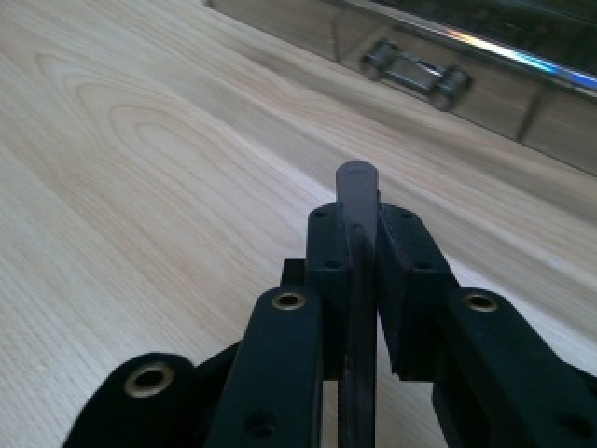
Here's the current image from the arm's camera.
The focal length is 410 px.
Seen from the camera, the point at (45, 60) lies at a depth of 23.4 centimetres.
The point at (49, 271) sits 15.4 centimetres from the camera.
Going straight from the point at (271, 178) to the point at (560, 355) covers 11.7 centimetres.
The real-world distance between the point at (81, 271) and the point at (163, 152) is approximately 6.0 centimetres.
